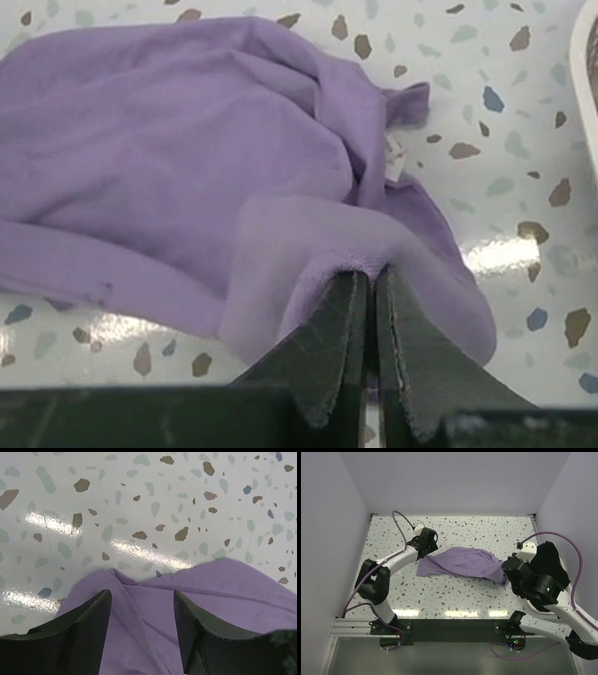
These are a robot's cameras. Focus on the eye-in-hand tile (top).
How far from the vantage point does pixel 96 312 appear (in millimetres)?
455

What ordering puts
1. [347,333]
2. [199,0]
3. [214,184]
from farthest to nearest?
[199,0]
[214,184]
[347,333]

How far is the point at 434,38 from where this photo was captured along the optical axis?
0.463 metres

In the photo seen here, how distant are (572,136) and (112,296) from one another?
0.322 meters

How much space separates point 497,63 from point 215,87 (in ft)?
0.660

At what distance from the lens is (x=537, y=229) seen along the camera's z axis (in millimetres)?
419

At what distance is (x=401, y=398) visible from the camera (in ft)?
0.247

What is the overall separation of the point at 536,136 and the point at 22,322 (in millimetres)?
374

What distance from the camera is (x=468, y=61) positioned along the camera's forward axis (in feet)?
1.493

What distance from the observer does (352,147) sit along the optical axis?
40.0 cm

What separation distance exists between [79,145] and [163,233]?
106 millimetres

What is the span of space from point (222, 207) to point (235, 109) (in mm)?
69

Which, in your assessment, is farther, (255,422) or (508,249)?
(508,249)

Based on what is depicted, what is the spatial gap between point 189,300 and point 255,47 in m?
0.181

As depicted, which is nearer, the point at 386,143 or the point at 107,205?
the point at 386,143

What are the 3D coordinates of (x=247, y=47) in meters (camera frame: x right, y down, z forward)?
(-0.035, -0.124, 0.457)

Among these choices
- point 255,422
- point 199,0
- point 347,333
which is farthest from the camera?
point 199,0

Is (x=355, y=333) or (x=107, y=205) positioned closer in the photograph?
(x=355, y=333)

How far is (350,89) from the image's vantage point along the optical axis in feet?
1.331

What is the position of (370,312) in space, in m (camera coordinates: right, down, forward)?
(0.013, 0.016, 0.118)

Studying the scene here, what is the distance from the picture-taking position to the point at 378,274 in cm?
13.6

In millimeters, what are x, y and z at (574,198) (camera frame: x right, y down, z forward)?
(187, -18, 419)

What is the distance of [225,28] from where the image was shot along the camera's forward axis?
1.529 ft
